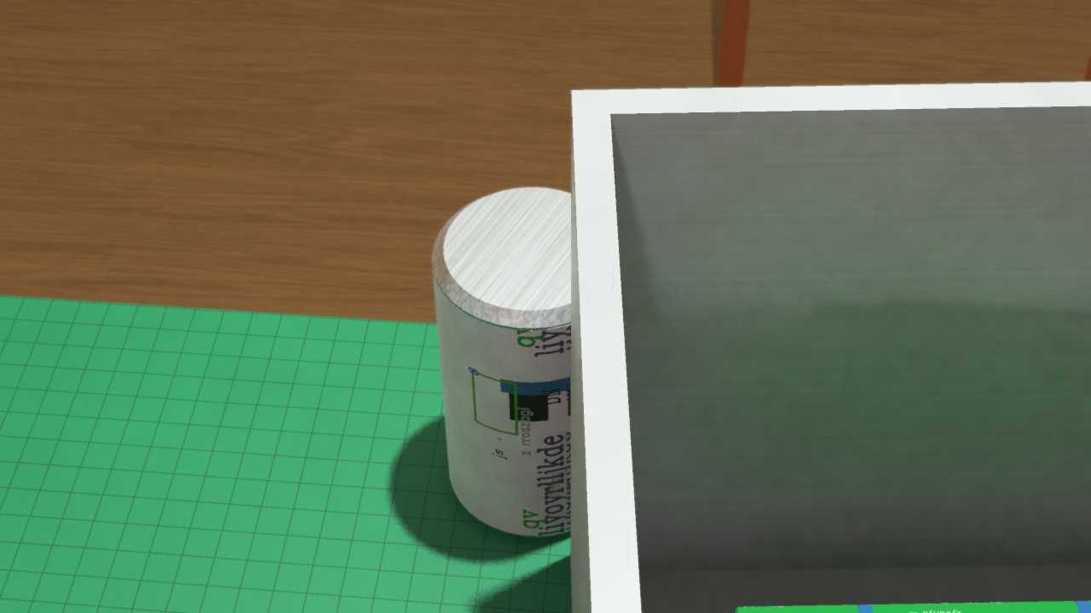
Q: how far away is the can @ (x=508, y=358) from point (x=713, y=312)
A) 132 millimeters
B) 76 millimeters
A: B) 76 millimeters
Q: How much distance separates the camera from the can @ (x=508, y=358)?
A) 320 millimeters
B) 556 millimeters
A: B) 556 millimeters
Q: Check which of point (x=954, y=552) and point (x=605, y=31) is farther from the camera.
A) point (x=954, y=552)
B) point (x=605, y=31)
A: B) point (x=605, y=31)
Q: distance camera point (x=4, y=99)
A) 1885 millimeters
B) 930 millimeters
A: A) 1885 millimeters
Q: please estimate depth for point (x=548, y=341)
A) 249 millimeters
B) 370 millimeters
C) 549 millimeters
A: C) 549 millimeters
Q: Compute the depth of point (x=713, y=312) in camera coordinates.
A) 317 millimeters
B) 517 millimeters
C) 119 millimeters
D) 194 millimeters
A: B) 517 millimeters
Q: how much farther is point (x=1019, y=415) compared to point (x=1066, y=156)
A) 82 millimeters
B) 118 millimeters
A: A) 82 millimeters
